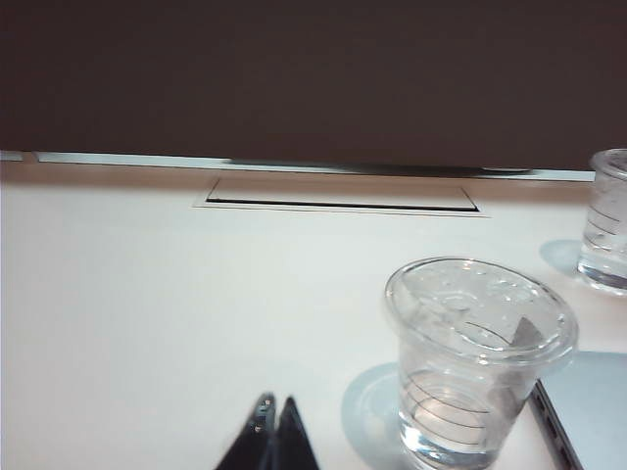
1. How much more distant from the viewpoint is the spot at (36, 411) than the cup @ (474, 365), in millimeters?
96
2. Let me know whether the spot at (405, 70) is farther from the camera than 1000 millimetres. (yes/no)
No.
3. Tell me the distance from the camera to the spot at (389, 212). In millimeters, please.
630
4. From the camera's point of view, is the spot at (273, 110) more than 390 millimetres away? (yes/no)
Yes.
5. Guess how far the spot at (149, 233) is from the lens. In millimeters, please.
557
6. Could you figure out which of the spot at (551, 439) and the spot at (302, 270) is farther away?
spot at (302, 270)
